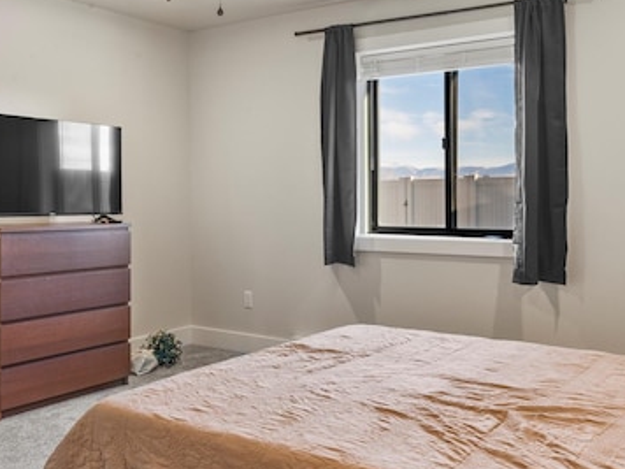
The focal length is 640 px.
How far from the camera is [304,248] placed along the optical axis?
4804 mm

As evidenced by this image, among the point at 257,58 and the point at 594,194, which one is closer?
the point at 594,194

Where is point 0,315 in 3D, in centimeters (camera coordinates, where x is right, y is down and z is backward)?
(-168, 43, -369)

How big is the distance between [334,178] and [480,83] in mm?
1170

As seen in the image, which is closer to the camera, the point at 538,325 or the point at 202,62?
the point at 538,325

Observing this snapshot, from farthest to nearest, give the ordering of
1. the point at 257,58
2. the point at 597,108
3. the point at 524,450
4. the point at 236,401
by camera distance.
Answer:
the point at 257,58, the point at 597,108, the point at 236,401, the point at 524,450

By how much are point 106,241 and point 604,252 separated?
303 centimetres

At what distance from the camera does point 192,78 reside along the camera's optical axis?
17.7 feet

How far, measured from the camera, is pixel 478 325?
399 centimetres

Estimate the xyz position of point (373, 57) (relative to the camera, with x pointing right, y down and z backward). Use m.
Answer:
(0.43, -1.24, -4.44)

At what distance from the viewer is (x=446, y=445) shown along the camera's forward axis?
1687 millimetres

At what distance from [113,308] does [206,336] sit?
1.24 metres

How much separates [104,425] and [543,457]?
129 centimetres

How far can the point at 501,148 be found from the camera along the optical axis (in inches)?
161

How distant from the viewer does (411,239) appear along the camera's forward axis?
14.0ft

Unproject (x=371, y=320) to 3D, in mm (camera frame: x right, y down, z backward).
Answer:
(416, 594, -4482)

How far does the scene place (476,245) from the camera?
3979 mm

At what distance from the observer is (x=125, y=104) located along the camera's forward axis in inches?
195

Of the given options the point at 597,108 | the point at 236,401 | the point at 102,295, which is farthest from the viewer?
the point at 102,295

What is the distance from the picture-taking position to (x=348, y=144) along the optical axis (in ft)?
14.5

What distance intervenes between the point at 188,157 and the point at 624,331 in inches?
141

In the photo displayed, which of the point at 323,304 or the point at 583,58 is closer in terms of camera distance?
the point at 583,58

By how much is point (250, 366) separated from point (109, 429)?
1.99ft
